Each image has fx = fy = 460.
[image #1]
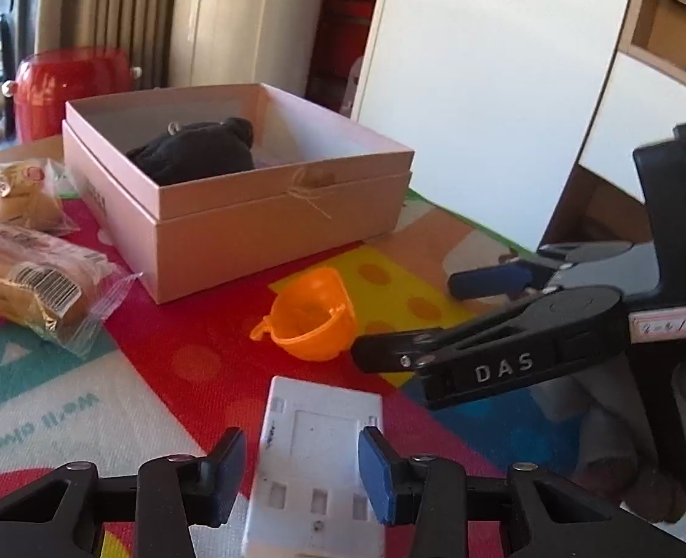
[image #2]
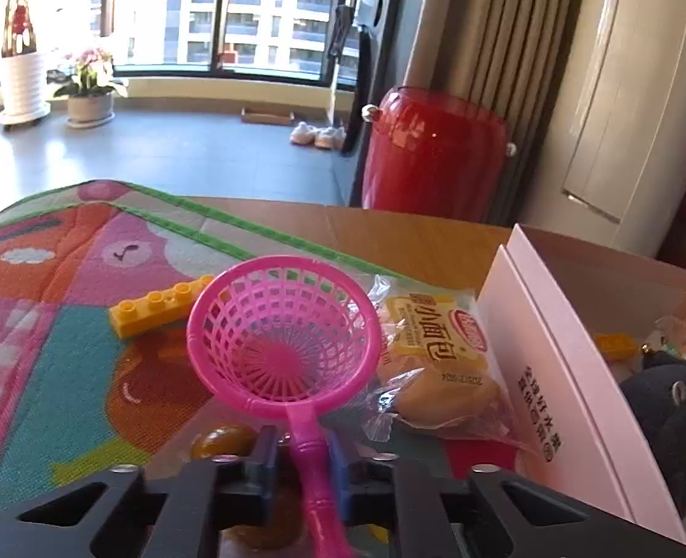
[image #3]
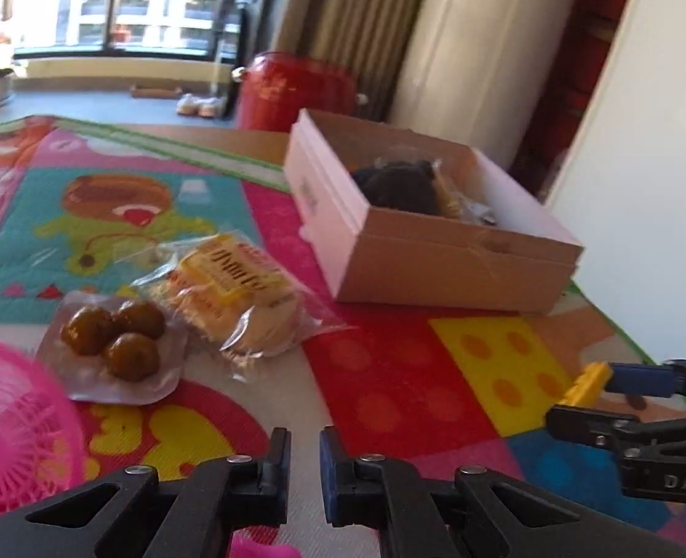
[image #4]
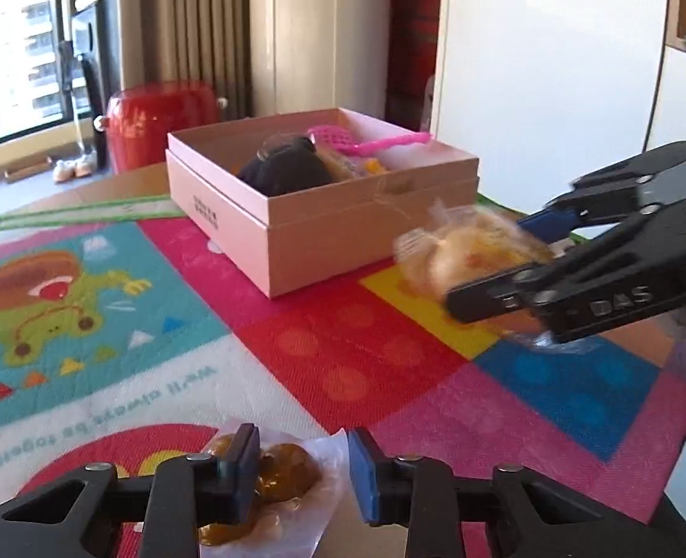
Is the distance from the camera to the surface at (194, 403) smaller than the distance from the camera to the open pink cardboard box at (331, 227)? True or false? True
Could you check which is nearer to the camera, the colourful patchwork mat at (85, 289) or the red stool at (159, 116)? colourful patchwork mat
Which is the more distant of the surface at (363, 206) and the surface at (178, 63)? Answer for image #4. surface at (178, 63)
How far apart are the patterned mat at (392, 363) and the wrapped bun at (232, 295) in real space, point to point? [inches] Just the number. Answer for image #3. 4.0
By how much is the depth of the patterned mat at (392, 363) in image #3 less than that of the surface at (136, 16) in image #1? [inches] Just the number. 24.2
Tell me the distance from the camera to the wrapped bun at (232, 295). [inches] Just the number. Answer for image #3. 8.3
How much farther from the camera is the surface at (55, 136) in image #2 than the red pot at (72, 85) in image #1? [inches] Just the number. 45.0
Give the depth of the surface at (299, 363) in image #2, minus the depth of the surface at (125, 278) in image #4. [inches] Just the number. -5.4
